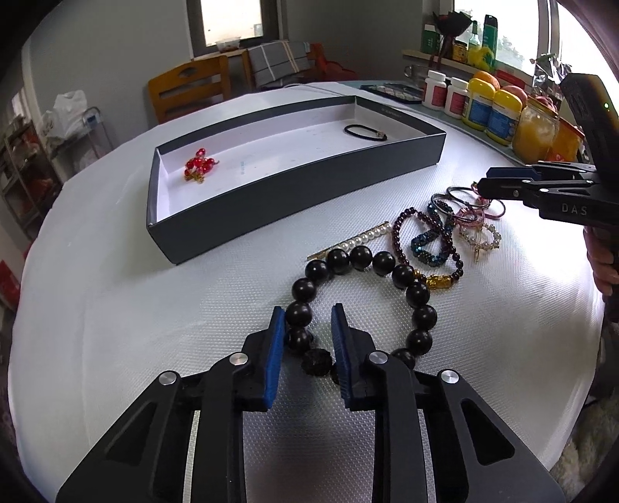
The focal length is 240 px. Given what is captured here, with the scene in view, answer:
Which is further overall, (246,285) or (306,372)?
(246,285)

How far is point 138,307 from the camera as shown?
0.14 metres

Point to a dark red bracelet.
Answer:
[402, 228]

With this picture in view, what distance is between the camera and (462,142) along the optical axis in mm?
293

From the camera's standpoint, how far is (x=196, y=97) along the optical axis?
2.884 ft

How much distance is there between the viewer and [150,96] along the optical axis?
2.530 feet

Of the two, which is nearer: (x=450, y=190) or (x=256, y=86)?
(x=450, y=190)

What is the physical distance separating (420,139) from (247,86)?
3.674 ft

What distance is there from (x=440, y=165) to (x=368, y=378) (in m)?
0.26

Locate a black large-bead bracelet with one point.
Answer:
[402, 274]

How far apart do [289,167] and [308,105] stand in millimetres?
132

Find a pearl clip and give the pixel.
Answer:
(363, 240)

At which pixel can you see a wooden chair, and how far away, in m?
(190, 89), 0.843 m

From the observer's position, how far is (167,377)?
0.06m

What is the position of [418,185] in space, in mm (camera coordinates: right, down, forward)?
(105, -68, 207)

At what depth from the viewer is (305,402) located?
0.330 feet

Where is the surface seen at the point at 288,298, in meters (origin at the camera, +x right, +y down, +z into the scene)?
(-0.013, 0.025, 0.139)

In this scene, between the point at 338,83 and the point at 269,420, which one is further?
the point at 338,83

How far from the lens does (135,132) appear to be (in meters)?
0.87

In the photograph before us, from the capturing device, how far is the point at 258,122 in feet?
0.88

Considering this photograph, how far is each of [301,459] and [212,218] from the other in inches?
5.88
